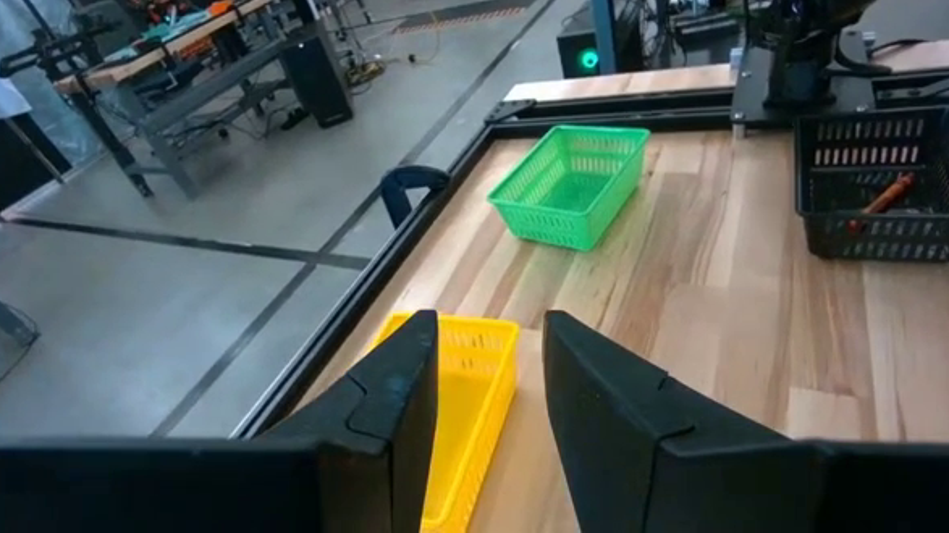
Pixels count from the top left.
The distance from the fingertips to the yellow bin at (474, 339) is 29.5 cm.
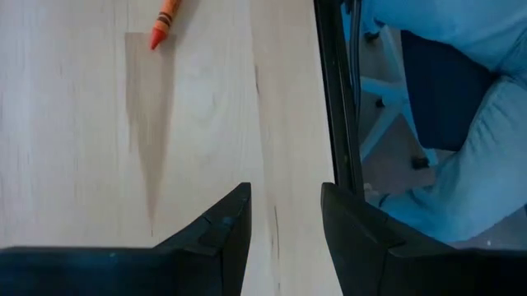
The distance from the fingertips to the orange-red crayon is 13.5 cm.
